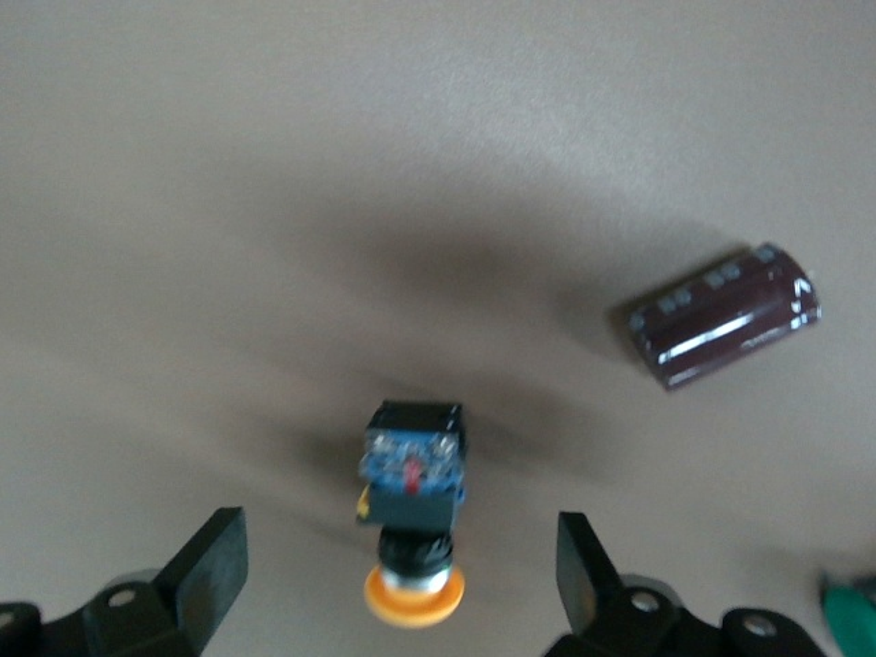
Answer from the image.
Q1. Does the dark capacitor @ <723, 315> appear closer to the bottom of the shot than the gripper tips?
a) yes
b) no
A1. b) no

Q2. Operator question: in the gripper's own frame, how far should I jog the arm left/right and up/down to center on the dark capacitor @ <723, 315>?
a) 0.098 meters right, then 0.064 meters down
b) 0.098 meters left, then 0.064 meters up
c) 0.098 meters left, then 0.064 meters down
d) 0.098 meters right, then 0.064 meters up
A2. d) 0.098 meters right, then 0.064 meters up

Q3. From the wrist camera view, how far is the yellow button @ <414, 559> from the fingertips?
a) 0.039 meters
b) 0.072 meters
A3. a) 0.039 meters

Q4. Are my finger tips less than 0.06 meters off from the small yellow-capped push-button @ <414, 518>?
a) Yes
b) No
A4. a) Yes

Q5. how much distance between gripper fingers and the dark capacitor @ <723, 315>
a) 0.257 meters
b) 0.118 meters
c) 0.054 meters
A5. b) 0.118 meters

